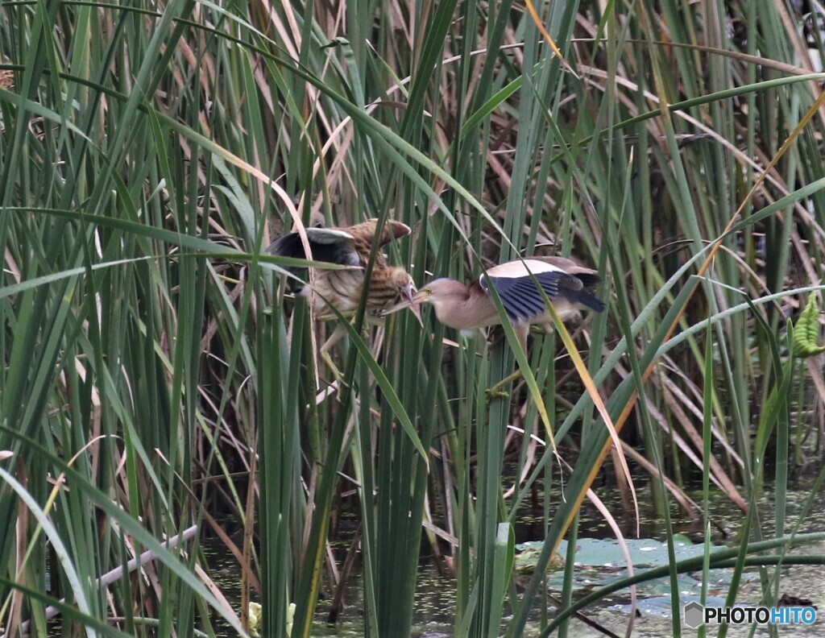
I'm trying to figure out how much farther back point (721, 532) is than the brown bird at pixel (512, 295). Any idea?
Answer:
About 81 centimetres.
Give me the range from the camera to point (489, 489).
Answer:
It's about 173 centimetres away.
How far from the brown bird at pixel (512, 295) is point (82, 540)?
Answer:
It's about 57 centimetres.
Let me check the distance from point (489, 489) to point (721, 532).
Answer:
That's roughly 109 centimetres.
Distance of point (82, 540) from the lens?
Answer:
It's about 180 centimetres away.
Along the viewing direction, how far away is point (280, 470)?
Answer:
The depth is 174 centimetres.
